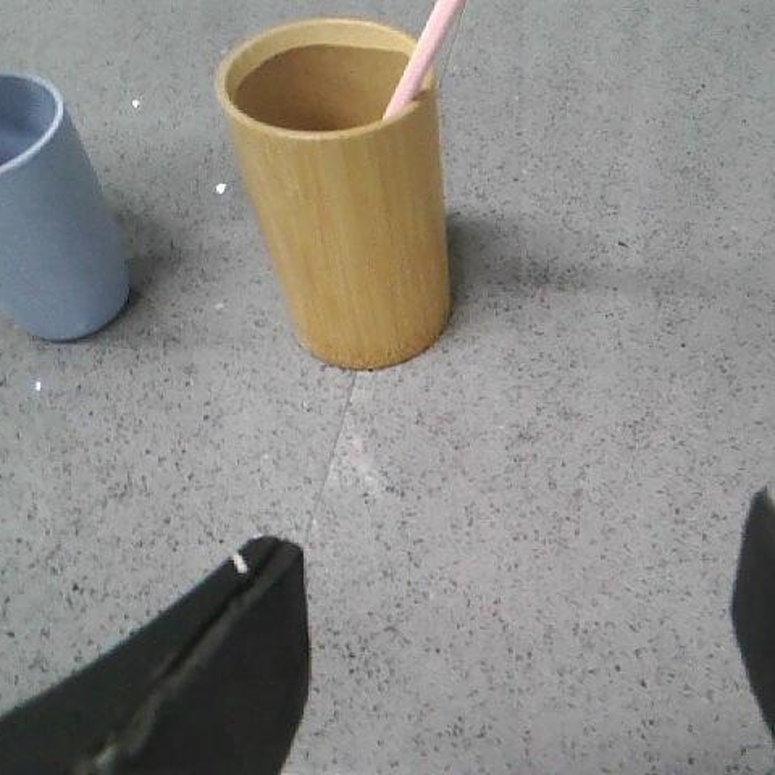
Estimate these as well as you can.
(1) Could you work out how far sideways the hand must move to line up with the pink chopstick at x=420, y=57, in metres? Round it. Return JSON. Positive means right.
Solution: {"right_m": -0.03}
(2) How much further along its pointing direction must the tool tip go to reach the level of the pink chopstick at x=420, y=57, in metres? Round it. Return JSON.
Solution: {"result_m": 0.20}
